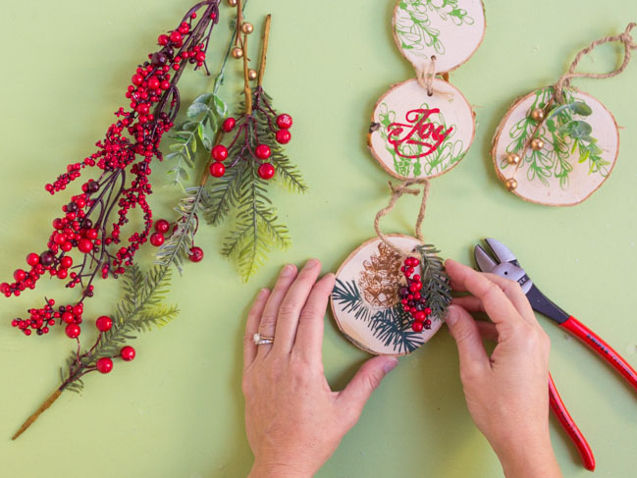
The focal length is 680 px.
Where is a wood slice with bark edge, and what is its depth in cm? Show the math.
Pixel: (579, 169)
Opposite edges: (496, 171), (618, 140)
Span in pixels = √((618 - 496)² + (171 - 140)²) = 126 px
Real span ≈ 9.9 cm
Distance = focal length · real span / span in pixels = 680 · 9.9 / 126 = 53.4 cm
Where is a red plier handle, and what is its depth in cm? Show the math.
Pixel: (570, 426)
Opposite edges: (549, 375), (593, 470)
Span in pixels = √((593 - 549)² + (470 - 375)²) = 105 px
Real span ≈ 8.1 cm
Distance = focal length · real span / span in pixels = 680 · 8.1 / 105 = 52.5 cm
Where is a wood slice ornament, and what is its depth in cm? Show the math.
Pixel: (558, 139)
Opposite edges: (521, 196), (633, 24)
Span in pixels = √((633 - 521)² + (196 - 24)²) = 205 px
Real span ≈ 16.1 cm
Distance = focal length · real span / span in pixels = 680 · 16.1 / 205 = 53.4 cm
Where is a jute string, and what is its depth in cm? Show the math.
Pixel: (392, 204)
Opposite edges: (387, 245), (419, 178)
Span in pixels = √((419 - 387)² + (245 - 178)²) = 74 px
Real span ≈ 5.8 cm
Distance = focal length · real span / span in pixels = 680 · 5.8 / 74 = 53.3 cm
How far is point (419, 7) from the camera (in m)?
0.528
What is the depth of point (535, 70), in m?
0.542
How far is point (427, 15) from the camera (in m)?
0.527
